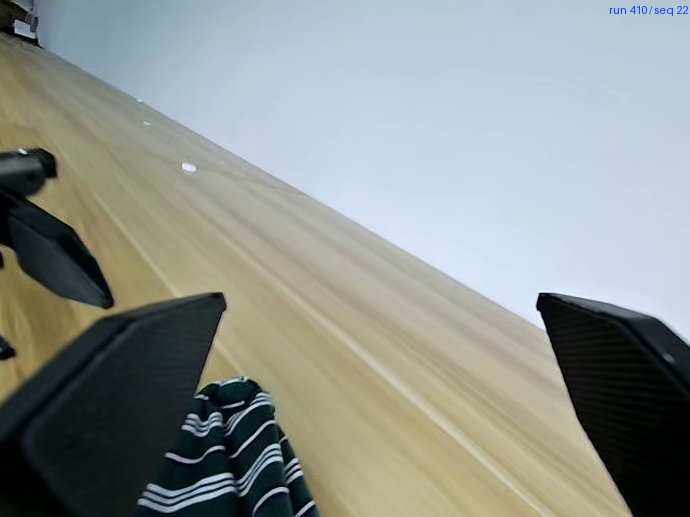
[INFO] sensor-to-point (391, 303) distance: 48.6 cm
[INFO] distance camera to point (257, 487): 16.9 cm
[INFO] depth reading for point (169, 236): 40.9 cm
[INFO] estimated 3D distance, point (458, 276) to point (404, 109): 35.5 cm
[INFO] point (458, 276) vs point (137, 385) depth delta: 60.5 cm
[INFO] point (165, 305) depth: 7.4 cm
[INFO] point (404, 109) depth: 66.2 cm
